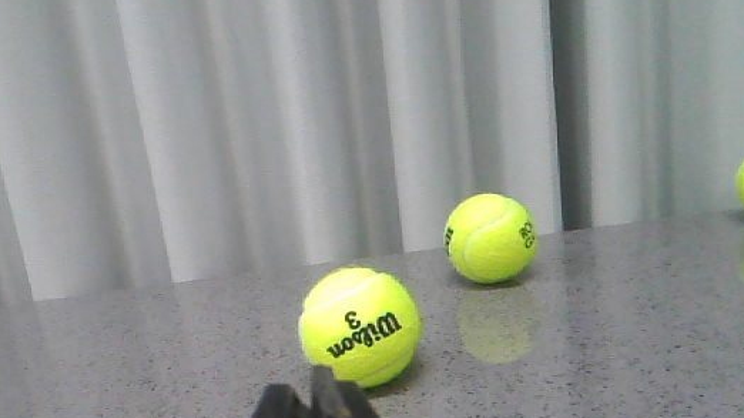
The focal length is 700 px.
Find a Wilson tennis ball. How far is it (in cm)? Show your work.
Location: (358, 325)
Edges: (304, 303), (416, 346)
Span in the image = sqrt((416 - 304)^2 + (346 - 303)^2) = 120 px
Physical span ≈ 6.5 cm
Distance from the camera = focal length * physical span / span in the image = 700 * 6.5 / 120 = 37.9 cm
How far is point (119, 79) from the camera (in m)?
0.644
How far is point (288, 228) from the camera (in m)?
0.676
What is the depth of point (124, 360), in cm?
49.9
